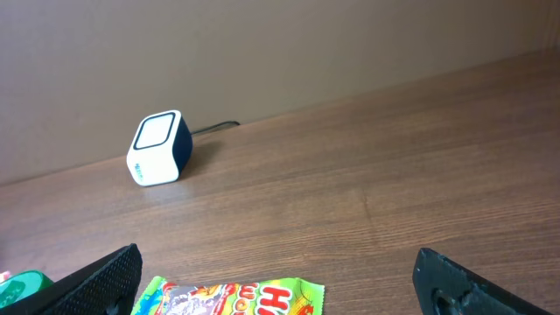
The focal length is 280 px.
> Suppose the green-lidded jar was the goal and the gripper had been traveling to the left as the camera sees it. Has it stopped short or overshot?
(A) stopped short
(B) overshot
A
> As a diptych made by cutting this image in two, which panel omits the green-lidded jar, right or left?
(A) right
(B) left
A
